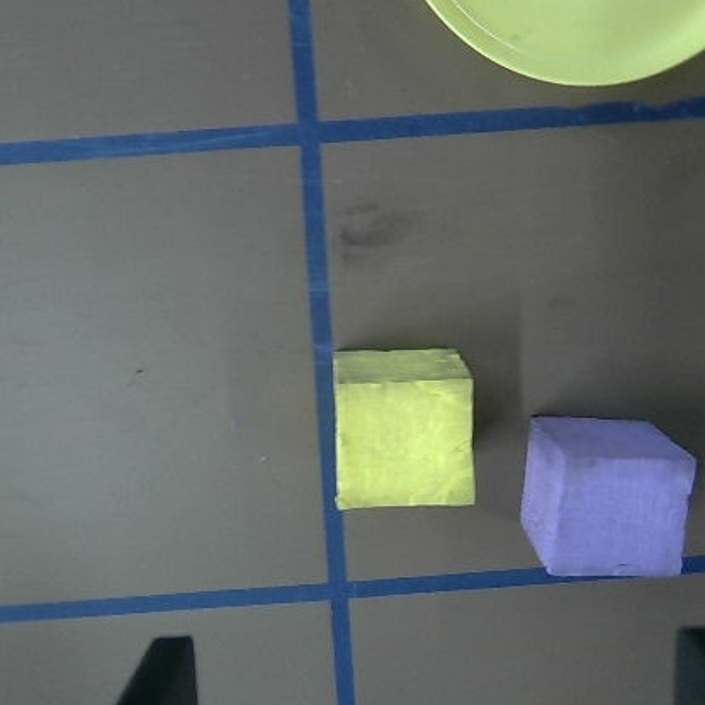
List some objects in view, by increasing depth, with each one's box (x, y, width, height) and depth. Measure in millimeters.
yellow cube: [335, 348, 139, 162]; 337 mm
purple cube: [522, 416, 175, 160]; 349 mm

